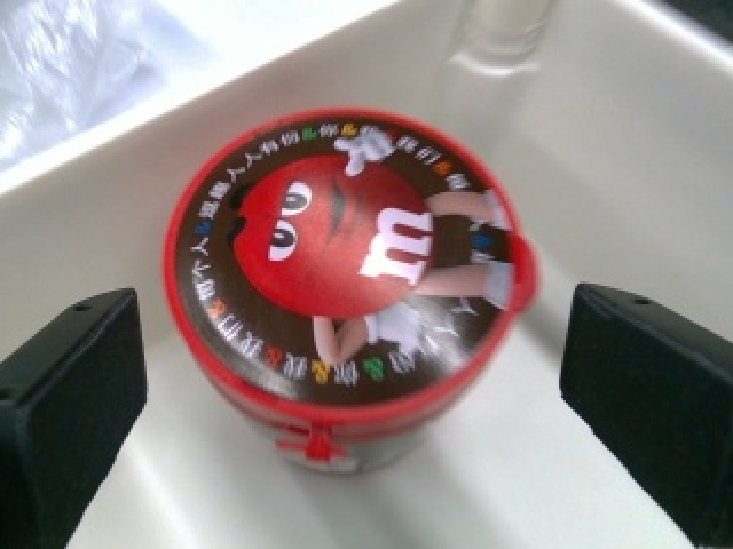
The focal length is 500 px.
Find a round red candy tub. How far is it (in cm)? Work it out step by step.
Location: (347, 243)
Opposite edges: (221, 392), (464, 150)
Apparent size = sqrt((464 - 221)**2 + (392 - 150)**2) = 343 px
Real size ~ 6.4 cm
Distance = focal length * real size / apparent size = 500 * 6.4 / 343 = 9.3 cm
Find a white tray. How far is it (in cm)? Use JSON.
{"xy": [631, 138], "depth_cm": 12.3}
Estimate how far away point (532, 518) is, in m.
0.137
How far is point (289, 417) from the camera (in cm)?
7.9
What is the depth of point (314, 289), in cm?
8.5
